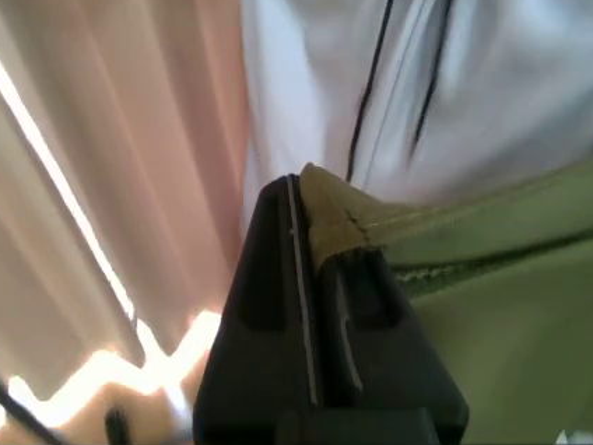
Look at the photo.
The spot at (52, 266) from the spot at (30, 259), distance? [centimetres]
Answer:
4.0 cm
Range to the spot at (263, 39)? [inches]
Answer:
18.5 in
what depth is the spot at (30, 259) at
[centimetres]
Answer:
73.0 cm
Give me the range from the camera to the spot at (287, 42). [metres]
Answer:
0.460 m
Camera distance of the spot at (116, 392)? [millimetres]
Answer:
1005 mm
